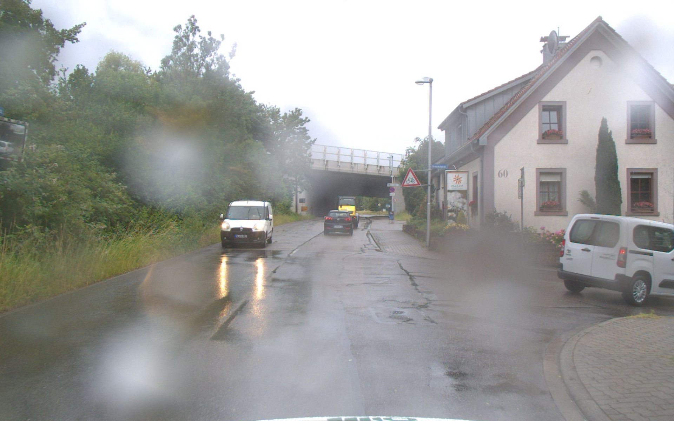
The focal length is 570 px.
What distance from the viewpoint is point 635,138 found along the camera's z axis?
23131 mm

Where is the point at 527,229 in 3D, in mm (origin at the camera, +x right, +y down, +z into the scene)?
(7523, 871, 23073)

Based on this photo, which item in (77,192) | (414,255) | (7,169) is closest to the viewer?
(7,169)

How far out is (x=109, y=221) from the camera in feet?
50.1

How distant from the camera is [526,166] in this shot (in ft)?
76.5

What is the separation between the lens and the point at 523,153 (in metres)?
23.3

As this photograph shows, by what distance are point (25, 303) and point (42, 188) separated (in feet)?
10.9

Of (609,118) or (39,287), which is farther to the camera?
(609,118)

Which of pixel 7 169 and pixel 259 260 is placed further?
pixel 259 260

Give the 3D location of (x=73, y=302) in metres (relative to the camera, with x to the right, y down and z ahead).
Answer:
(-4.95, 1.68, 10.42)

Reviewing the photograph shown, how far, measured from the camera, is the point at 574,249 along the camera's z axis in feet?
40.3

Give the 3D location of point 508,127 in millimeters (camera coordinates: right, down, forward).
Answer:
(6830, -3124, 23336)

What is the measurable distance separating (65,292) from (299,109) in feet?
229

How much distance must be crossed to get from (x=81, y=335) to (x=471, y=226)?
18.4 m

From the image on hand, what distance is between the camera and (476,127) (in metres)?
26.9

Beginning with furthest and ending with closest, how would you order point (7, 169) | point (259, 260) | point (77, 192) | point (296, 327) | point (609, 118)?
point (609, 118), point (259, 260), point (77, 192), point (7, 169), point (296, 327)

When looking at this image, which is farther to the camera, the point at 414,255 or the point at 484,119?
the point at 484,119

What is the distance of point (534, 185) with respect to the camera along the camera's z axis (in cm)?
2326

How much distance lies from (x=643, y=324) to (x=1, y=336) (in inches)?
366

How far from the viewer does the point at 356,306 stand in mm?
8949

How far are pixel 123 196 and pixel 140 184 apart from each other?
1.94 metres

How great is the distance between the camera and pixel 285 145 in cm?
7504

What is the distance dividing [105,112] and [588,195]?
65.5ft
